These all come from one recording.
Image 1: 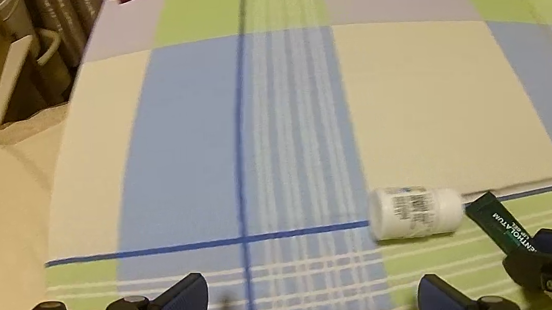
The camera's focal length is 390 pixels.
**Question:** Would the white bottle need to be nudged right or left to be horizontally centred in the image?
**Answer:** Left

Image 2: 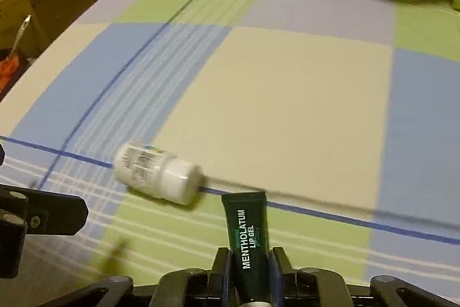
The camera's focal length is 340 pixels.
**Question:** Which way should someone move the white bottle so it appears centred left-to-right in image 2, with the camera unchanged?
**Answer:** Right

